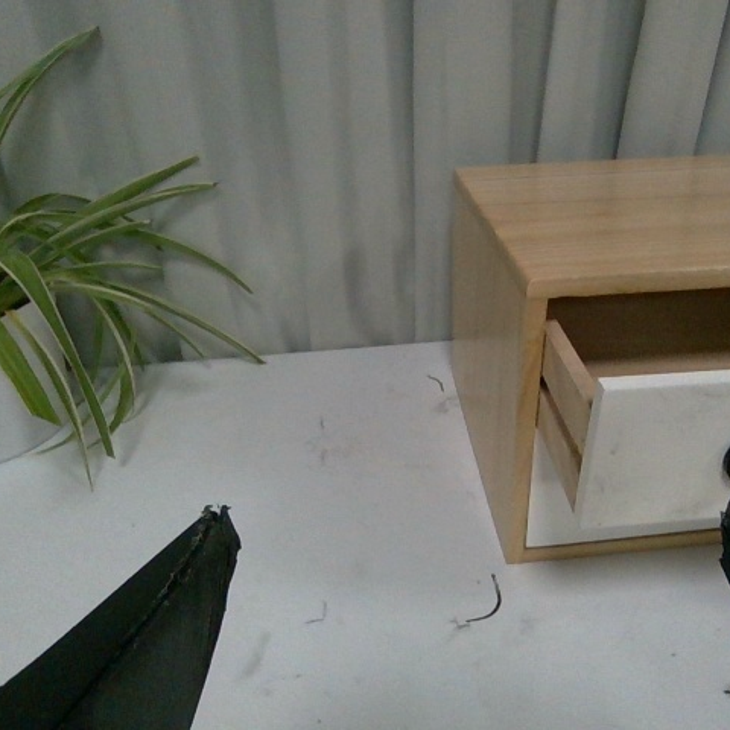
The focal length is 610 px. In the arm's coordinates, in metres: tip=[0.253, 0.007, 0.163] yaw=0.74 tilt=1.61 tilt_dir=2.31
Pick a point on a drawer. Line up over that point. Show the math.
Drawer: pixel (680, 441)
Spot straight below the gripper: below the image
Error right in the image: about 0.112 m
Error up in the image: about 0.136 m
Image right, in the arm's axes = (cos(yaw), sin(yaw)) = (cos(0.74), sin(0.74)) = (0.738, 0.674)
Image up, in the arm's axes = (-sin(yaw), cos(yaw)) = (-0.674, 0.738)
Move = error right * image right + error up * image up = 0.112 * (0.738, 0.674) + 0.136 * (-0.674, 0.738) = (-0.009, 0.176) m
New position = tip + move = (0.253, 0.007) + (-0.009, 0.176) = (0.244, 0.183) m
Distance to move = sqrt((-0.009)^2 + 0.176^2) = 0.176 m
Lined up before the move (within 0.02 m)? 0.176 >= 0.02, so no
